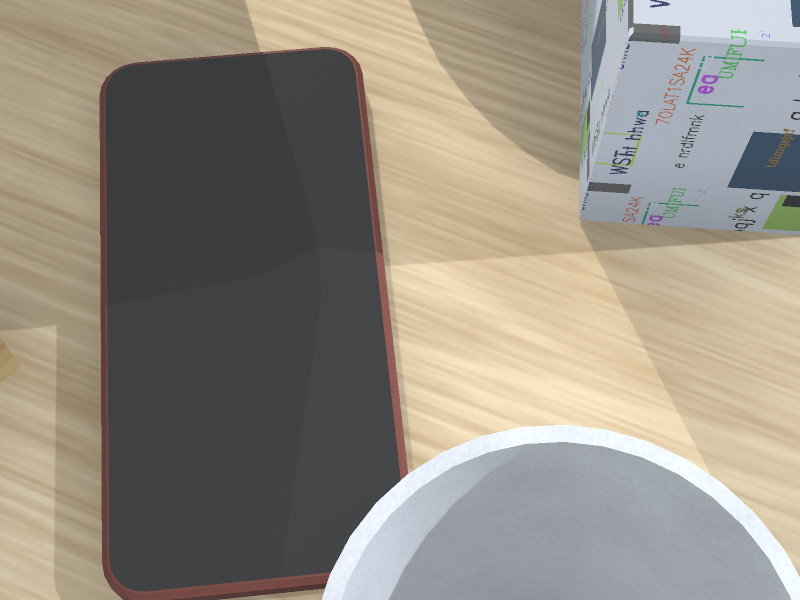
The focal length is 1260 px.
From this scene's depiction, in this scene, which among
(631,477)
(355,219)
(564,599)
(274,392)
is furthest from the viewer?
(355,219)

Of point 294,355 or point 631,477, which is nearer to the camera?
point 631,477

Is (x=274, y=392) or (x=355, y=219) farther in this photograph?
(x=355, y=219)

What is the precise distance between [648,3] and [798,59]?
1.31 inches

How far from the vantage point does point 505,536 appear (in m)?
0.240

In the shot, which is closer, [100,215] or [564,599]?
[564,599]

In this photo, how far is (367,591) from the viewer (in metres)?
0.212

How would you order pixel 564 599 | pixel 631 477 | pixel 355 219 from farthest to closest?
pixel 355 219 > pixel 564 599 > pixel 631 477

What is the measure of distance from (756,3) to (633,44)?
27mm

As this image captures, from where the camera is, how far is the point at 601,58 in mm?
305

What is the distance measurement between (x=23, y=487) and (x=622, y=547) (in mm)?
146

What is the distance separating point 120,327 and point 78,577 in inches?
2.37

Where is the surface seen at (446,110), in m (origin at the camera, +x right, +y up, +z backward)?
(0.013, 0.052, -0.346)

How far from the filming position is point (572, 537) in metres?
0.240

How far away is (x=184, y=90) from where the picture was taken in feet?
1.110

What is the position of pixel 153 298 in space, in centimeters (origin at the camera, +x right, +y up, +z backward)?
(-6.1, 0.0, -31.2)

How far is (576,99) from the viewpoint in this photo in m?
0.348

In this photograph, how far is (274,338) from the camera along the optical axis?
0.307 m

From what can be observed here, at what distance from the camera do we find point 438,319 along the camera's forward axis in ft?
1.046

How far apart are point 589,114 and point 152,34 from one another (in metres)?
0.126

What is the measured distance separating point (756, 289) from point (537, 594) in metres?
0.106

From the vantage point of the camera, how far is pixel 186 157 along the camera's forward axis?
0.329 m

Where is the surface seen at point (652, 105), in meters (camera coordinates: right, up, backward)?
(0.056, 0.043, -0.282)
